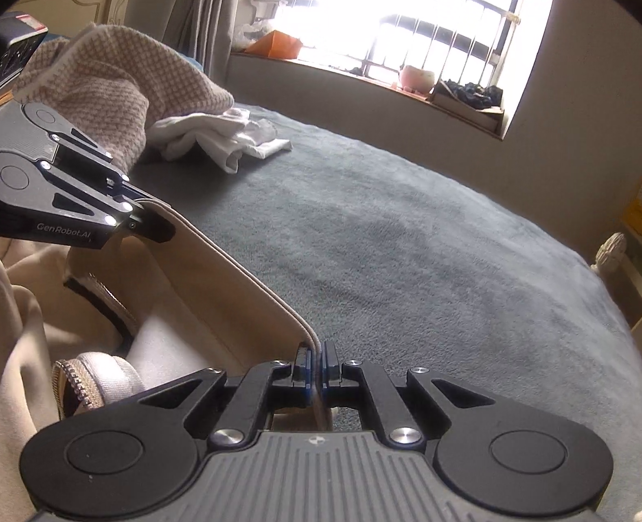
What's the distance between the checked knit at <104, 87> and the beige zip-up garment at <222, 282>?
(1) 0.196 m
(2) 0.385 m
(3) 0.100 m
2
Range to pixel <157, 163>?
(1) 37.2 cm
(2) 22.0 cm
1
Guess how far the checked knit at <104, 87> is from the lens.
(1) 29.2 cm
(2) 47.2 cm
1
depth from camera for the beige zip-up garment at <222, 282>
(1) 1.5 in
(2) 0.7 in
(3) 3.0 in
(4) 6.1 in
4
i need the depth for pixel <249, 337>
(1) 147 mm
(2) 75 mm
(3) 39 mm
1
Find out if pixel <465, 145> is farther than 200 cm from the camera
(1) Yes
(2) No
2
